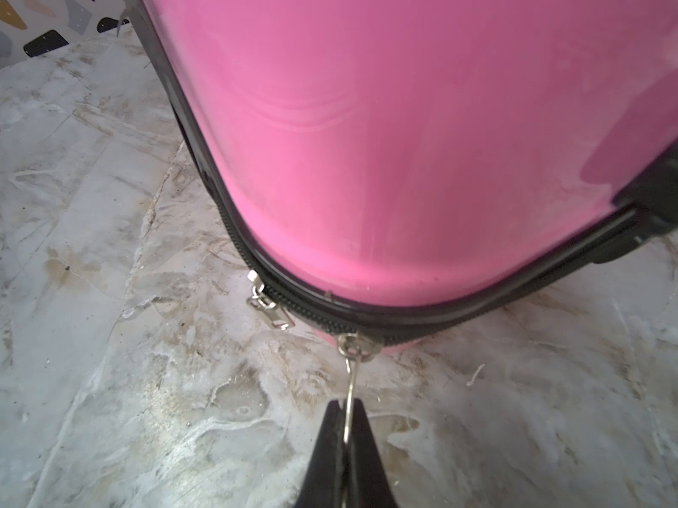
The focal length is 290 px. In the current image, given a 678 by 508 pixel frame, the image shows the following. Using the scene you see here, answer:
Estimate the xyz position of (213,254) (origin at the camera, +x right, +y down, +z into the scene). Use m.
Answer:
(-0.103, 0.000, 0.236)

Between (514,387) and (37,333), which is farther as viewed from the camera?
(37,333)

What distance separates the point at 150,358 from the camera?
200mm

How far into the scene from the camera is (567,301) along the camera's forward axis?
0.20 m

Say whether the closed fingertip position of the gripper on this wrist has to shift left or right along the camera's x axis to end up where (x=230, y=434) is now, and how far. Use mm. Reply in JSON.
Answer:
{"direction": "left", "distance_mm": 69}

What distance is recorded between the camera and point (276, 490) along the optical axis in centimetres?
16.3

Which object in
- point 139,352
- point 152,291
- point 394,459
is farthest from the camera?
point 152,291

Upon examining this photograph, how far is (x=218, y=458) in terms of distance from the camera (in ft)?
0.56

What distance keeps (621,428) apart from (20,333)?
1.336 ft

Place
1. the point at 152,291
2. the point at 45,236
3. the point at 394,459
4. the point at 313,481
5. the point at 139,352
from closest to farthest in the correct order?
1. the point at 313,481
2. the point at 394,459
3. the point at 139,352
4. the point at 152,291
5. the point at 45,236

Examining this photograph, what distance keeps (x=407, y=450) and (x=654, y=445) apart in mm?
141

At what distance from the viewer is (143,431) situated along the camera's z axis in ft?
0.59

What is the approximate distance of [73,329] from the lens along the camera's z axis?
21.3 centimetres

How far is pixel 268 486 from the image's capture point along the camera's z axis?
0.16 metres

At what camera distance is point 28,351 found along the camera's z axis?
20.8 centimetres

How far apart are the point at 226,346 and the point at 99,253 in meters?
0.14

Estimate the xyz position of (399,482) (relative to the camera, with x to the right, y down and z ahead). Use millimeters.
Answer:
(34, 120, 161)

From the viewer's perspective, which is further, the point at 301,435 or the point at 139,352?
the point at 139,352

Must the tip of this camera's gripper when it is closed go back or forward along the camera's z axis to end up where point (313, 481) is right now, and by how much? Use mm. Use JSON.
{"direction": "back", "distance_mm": 32}

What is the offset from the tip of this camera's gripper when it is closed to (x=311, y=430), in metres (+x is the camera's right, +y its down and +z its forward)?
(-0.019, 0.050, 0.079)

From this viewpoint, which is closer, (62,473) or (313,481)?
(313,481)

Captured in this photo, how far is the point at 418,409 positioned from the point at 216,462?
0.406 feet

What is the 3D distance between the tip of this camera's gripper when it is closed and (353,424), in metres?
0.02

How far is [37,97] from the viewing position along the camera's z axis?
35.4cm

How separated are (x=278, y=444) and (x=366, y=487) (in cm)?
13.3

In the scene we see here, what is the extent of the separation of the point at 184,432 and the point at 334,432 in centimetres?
15.0

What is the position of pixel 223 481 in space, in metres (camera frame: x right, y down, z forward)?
(-0.066, 0.122, 0.166)
